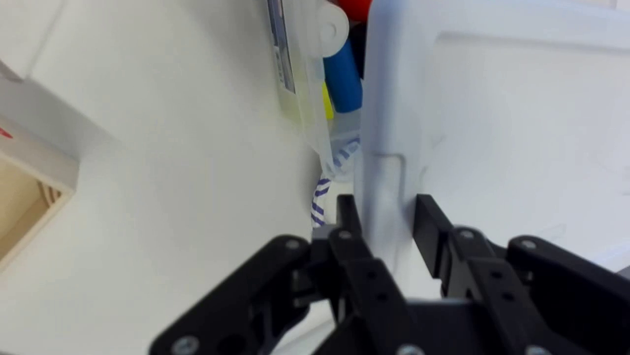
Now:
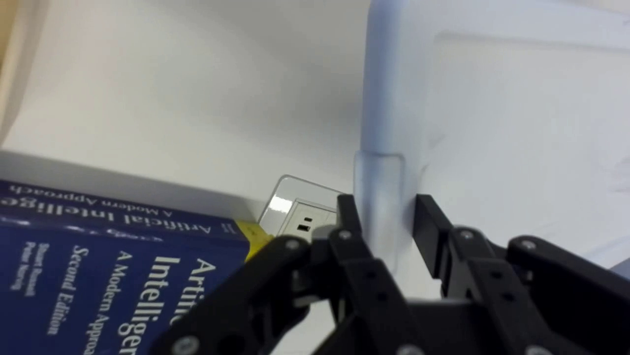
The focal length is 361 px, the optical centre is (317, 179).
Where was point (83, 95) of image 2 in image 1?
[10, 295]
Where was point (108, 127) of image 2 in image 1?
[20, 319]
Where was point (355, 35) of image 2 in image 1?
hidden
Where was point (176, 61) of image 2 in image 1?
[98, 276]
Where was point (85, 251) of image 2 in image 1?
out of view
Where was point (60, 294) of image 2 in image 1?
out of view
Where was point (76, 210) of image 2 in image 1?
out of view
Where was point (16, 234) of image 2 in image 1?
out of view
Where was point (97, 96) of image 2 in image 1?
[21, 297]
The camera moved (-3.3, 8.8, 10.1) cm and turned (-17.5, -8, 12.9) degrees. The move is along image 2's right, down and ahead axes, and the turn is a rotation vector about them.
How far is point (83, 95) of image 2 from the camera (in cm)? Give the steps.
Match in image 1: (10, 295)
Lens distortion: small
Corrected for the turn = (10, 295) rotated by (17.5, 8, -12.9) degrees = (121, 226)
Shift in y = 226 − 95 = 131 px
Pixels from centre = 226 − 179 = 47 px
Depth = (focal length × move down − pixels from centre × move ahead) ÷ shift = (361 × 8.8 − 47 × 10.1) ÷ 131 = (3176.8 − 474.7) ÷ 131 = 2702.1 ÷ 131 = 20.6 cm
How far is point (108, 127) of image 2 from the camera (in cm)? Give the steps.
Match in image 1: (20, 319)
Lens distortion: small
Corrected for the turn = (20, 319) rotated by (17.5, 8, -12.9) degrees = (136, 243)
Shift in y = 243 − 127 = 116 px
Pixels from centre = 243 − 179 = 64 px
Depth = (focal length × move down − pixels from centre × move ahead) ÷ shift = (361 × 8.8 − 64 × 10.1) ÷ 116 = (3176.8 − 646.4) ÷ 116 = 2530.4 ÷ 116 = 21.8 cm
